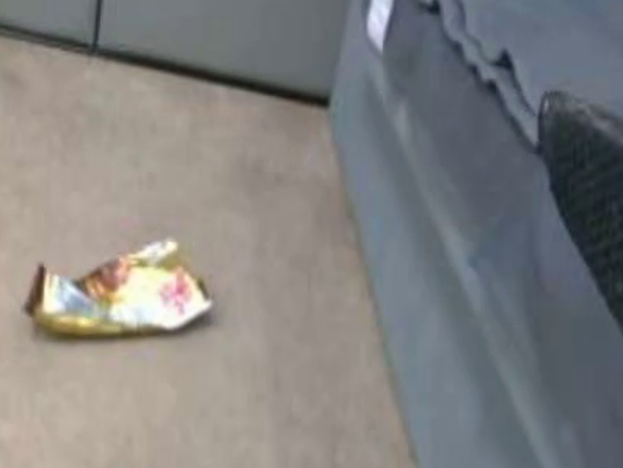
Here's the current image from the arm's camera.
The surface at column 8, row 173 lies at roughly 90.2 cm from the camera.
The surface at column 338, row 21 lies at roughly 125.3 cm from the camera.
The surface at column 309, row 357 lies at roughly 81.5 cm from the camera.
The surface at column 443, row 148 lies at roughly 65.0 cm from the camera.
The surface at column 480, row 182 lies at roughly 57.9 cm from the camera.
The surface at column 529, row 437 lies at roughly 53.8 cm from the camera.
